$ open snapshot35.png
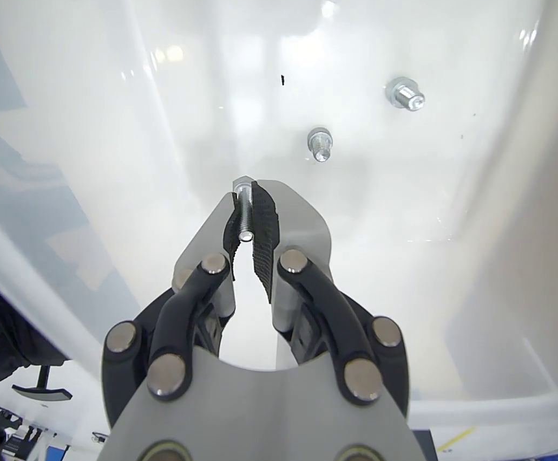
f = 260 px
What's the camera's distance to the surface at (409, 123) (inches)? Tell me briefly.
Estimated at 5.0 inches.

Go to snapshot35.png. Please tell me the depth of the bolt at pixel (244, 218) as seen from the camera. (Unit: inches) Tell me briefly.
It's 4.9 inches away.

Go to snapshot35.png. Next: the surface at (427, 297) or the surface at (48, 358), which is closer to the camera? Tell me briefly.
The nearer one is the surface at (427, 297).

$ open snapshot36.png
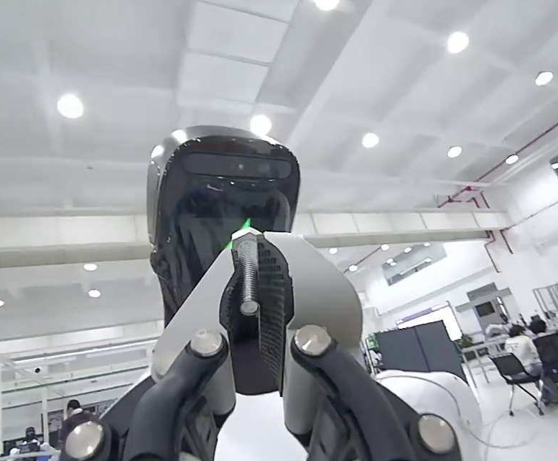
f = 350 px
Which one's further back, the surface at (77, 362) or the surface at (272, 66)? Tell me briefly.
The surface at (77, 362) is further away.

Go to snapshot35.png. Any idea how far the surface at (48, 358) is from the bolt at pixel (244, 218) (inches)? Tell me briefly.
Straight line: 37.3 inches.

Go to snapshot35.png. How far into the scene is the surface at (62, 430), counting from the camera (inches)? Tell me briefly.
Approximately 122.1 inches.

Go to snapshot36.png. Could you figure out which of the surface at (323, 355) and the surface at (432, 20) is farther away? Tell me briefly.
The farther one is the surface at (432, 20).

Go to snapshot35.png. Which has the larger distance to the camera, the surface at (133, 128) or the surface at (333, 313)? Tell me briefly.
The surface at (133, 128), I'd say.

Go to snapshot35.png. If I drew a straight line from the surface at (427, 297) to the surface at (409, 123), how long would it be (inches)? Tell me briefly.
approx 5.9 inches

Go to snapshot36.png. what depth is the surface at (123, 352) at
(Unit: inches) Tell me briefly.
Estimated at 208.7 inches.

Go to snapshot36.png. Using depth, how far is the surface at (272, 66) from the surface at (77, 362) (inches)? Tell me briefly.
Roughly 197.6 inches in a straight line.

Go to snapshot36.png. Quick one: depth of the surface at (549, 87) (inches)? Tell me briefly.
Roughly 184.8 inches from the viewpoint.

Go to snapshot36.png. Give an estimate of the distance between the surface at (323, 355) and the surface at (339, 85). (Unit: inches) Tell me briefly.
approx 164.9 inches

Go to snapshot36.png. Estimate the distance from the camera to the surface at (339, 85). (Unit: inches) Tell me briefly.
I'd estimate 153.6 inches.

